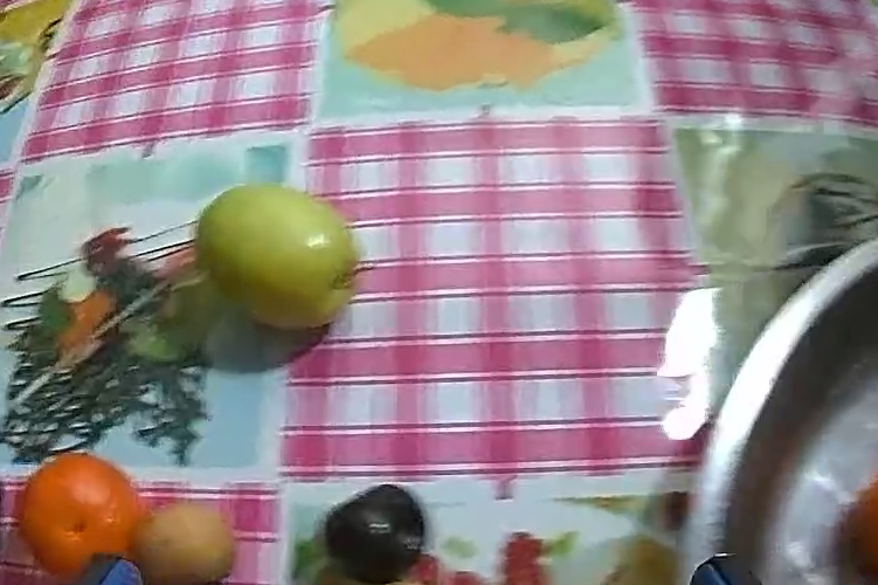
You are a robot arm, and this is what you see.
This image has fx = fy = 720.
Suppose the green fruit at [274, 249] gets flicked horizontally so it leaves the picture as soon as possible. Does it go right or left? -> left
Moving the green fruit at [274, 249] away from the photo's centre by pulling: which side is the puller on, left or right? -> left
